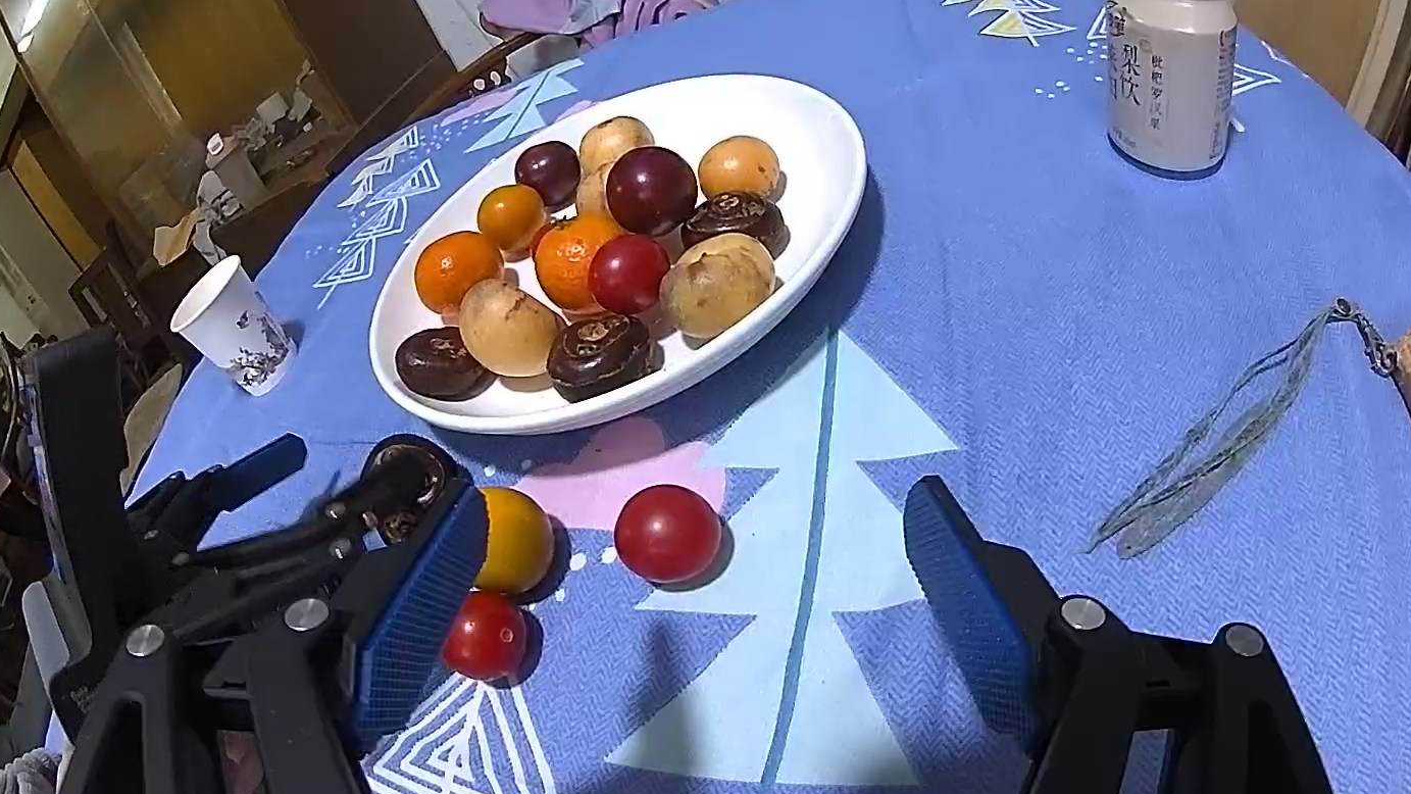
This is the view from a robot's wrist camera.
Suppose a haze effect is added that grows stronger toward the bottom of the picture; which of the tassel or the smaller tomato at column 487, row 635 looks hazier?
The smaller tomato
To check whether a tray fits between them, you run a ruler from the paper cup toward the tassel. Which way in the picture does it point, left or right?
Right
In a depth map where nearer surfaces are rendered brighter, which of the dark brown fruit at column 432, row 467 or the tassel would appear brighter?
The tassel
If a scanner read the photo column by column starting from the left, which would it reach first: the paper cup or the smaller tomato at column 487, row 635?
The paper cup
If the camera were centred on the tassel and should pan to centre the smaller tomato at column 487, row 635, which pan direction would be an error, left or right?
Right
